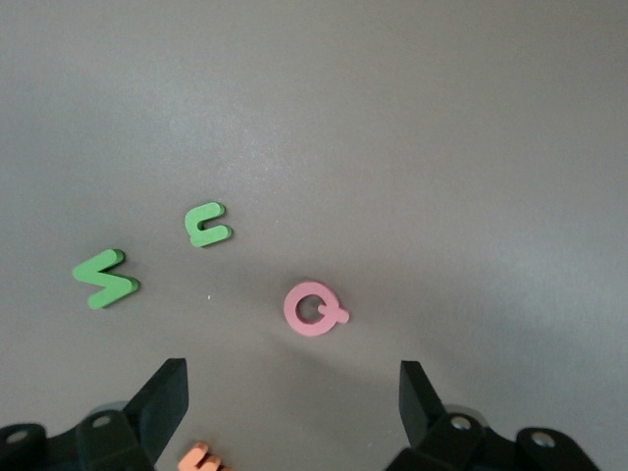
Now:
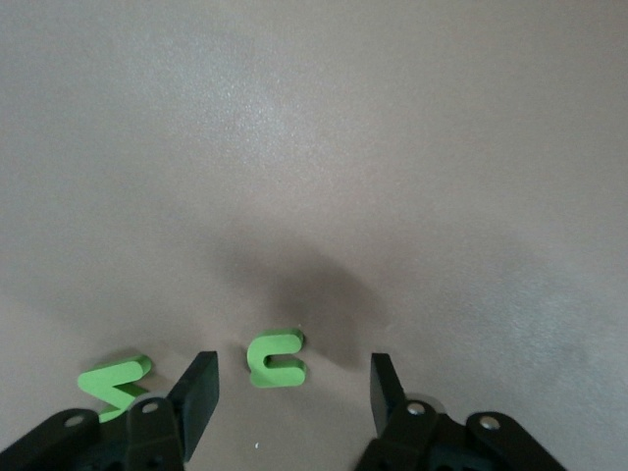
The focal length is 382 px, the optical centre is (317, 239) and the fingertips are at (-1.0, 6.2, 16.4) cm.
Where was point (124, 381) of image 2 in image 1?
[105, 266]
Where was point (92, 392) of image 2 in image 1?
[84, 280]
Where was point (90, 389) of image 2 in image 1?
[83, 277]
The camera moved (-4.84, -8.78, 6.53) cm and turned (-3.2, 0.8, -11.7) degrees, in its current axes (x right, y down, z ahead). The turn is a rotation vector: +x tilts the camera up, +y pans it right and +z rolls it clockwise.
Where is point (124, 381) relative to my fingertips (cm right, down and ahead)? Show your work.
Match in image 1: (105, 266)
Lens distortion: small
Corrected for the turn = (105, 266) rotated by (3.2, -0.8, 11.7) degrees = (99, 200)
Parallax in y = 200 - 381 = -181 px
Pixels from centre = 200 - 239 = -39 px
Depth = (focal length * move down - pixels from centre * move ahead) / parallax = (382 * (-8.78) - (-39) * 6.53) / (-181) = (-3353.96 - (-254.67)) / (-181) = -3099.29 / (-181) = 17.1 cm
Right of the camera = (x - centre x) * depth / focal length = (124 - 317) * 17.1 / 382 = -8.6 cm
Down from the camera = (y - centre y) * depth / focal length = (381 - 239) * 17.1 / 382 = 6.4 cm
Offset = (right, down, depth) - fingertips = (-8.6, 6.4, 17.1) - (-1.0, 6.2, 16.4) = (-7.6, 0.2, 0.7) cm
Between the fingers? no
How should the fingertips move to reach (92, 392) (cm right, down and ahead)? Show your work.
Match in image 1: (84, 280)
Lens distortion: small
Corrected for the turn = (84, 280) rotated by (3.2, -0.8, 11.7) degrees = (76, 210)
Parallax in y = 210 - 392 = -182 px
Pixels from centre = 210 - 239 = -29 px
Depth = (focal length * move down - pixels from centre * move ahead) / parallax = (382 * (-8.78) - (-29) * 6.53) / (-182) = (-3353.96 - (-189.37)) / (-182) = -3164.59 / (-182) = 17.4 cm
Right of the camera ≈ -10.4 cm
Down from the camera ≈ 7.1 cm
Offset = (right, down, depth) - fingertips = (-10.4, 7.1, 17.4) - (-1.0, 6.2, 16.4) = (-9.4, 0.9, 1.0) cm
Between the fingers? no
